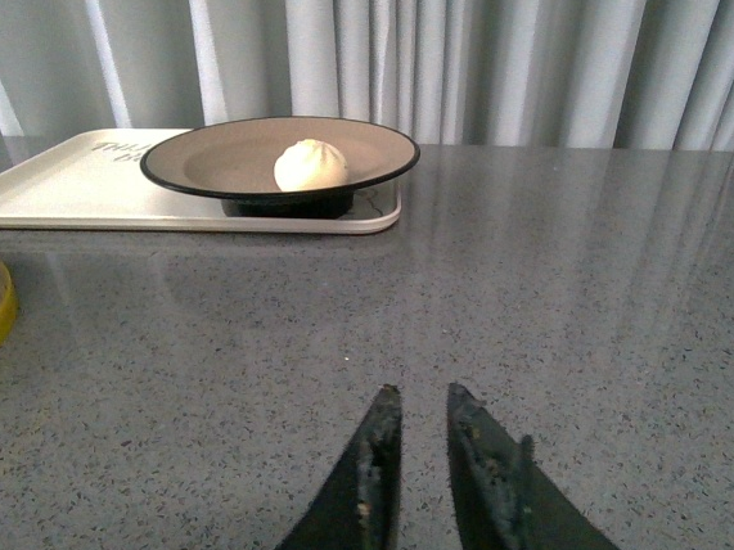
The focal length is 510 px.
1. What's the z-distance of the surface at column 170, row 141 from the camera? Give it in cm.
45.3
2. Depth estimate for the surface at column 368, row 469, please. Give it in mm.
73
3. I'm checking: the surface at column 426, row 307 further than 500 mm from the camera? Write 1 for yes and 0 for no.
0
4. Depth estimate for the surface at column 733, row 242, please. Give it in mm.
397
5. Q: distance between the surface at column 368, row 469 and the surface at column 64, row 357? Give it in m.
0.255
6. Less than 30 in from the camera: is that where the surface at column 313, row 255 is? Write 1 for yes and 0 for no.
1
